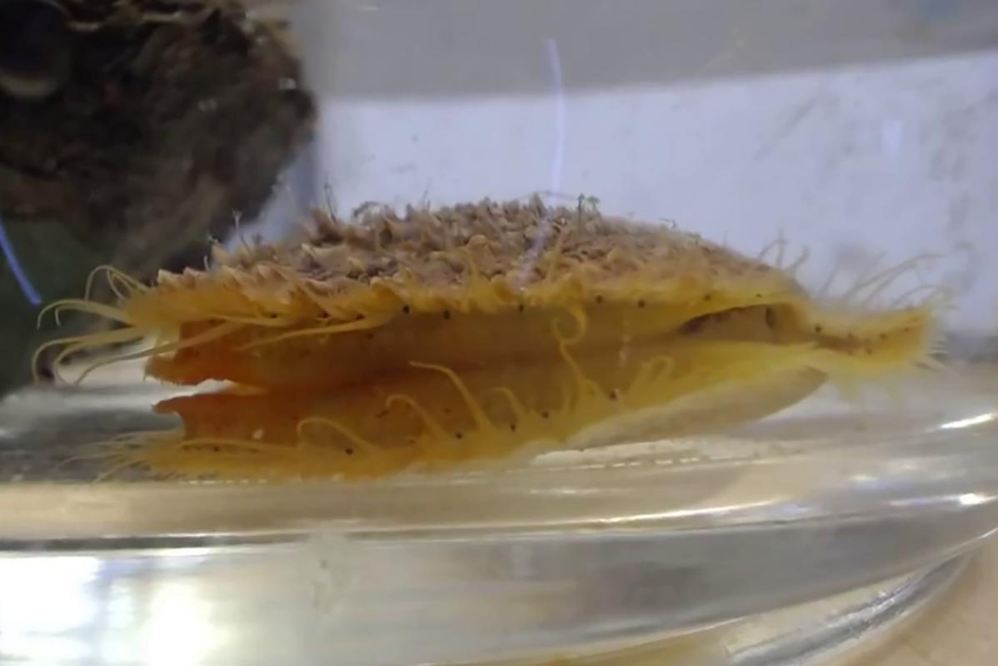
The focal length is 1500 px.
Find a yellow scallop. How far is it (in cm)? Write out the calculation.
Pixel: (478, 343)
Edges: (65, 349), (933, 319)
Apparent size = sqrt((933 - 65)^2 + (349 - 319)^2) = 869 px
Actual size ≈ 6.3 cm
Depth = focal length * actual size / apparent size = 1500 * 6.3 / 869 = 10.9 cm
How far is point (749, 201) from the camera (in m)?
0.118
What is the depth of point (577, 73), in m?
0.117
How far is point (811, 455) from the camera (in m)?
0.117
